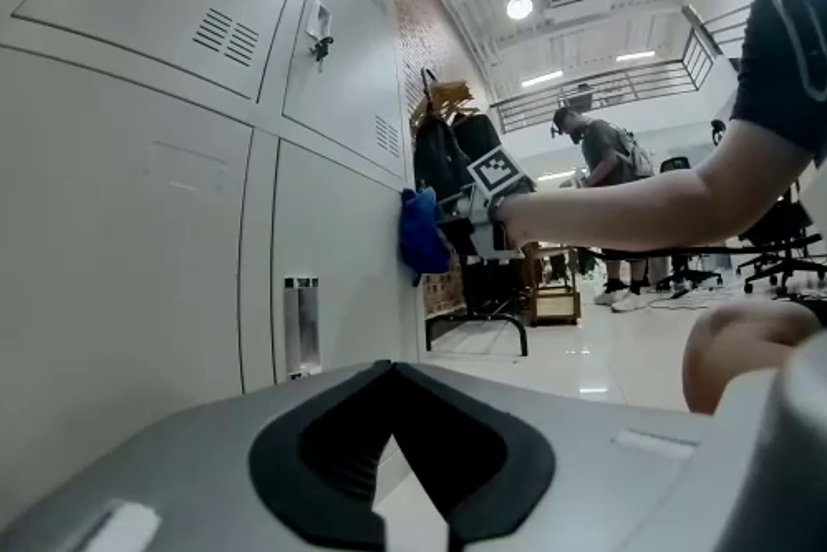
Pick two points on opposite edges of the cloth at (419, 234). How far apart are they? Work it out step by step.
Physical size: about 15.5 cm
Edge pixels: (407, 188), (431, 274)
Apparent size = sqrt((431 - 407)^2 + (274 - 188)^2) = 89 px
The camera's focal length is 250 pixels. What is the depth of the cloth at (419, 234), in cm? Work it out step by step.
Depth = focal length * physical size / apparent size = 250 * 15.5 / 89 = 43.5 cm
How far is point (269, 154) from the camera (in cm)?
22.9
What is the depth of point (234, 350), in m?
0.17
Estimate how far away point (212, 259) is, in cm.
17.4
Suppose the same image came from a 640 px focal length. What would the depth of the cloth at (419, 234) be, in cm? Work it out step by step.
Depth = focal length * physical size / apparent size = 640 * 15.5 / 89 = 111.5 cm
